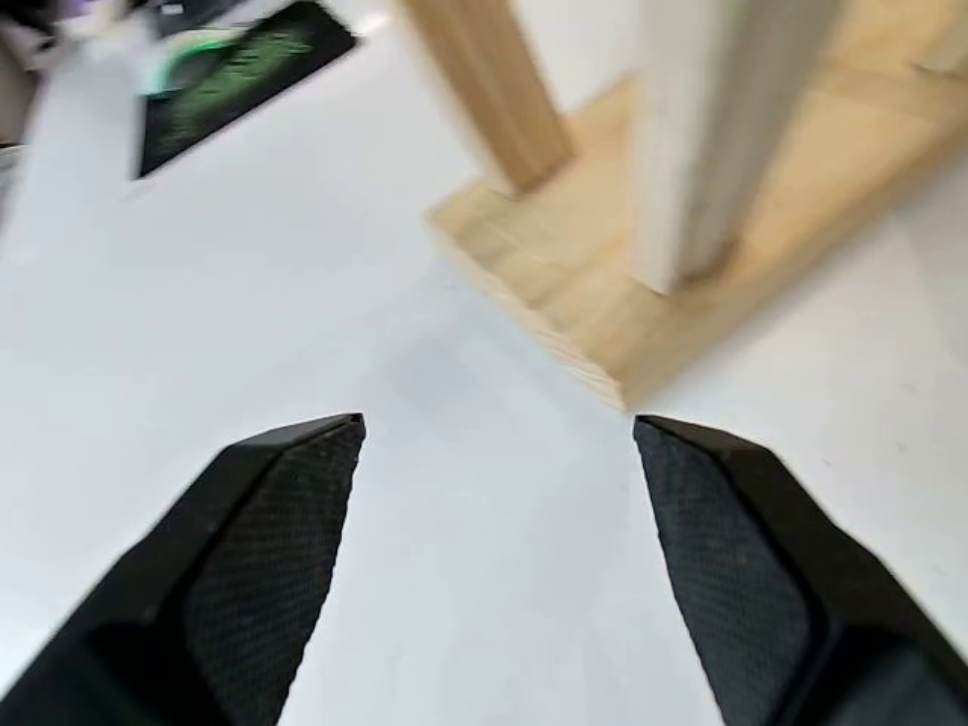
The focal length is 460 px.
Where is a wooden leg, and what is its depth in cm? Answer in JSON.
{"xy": [472, 38], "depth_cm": 16.3}
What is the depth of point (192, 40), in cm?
50.3
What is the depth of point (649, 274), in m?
0.157
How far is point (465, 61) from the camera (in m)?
0.166
